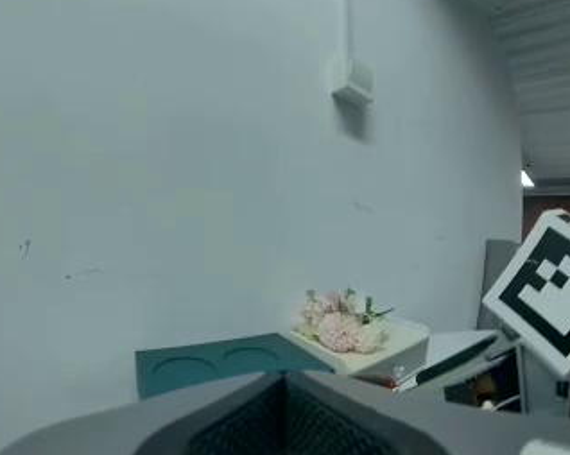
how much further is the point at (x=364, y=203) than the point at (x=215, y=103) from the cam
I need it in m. 0.184m.
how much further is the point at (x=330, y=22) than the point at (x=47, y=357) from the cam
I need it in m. 0.268m.
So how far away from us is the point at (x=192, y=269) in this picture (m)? 0.376m.
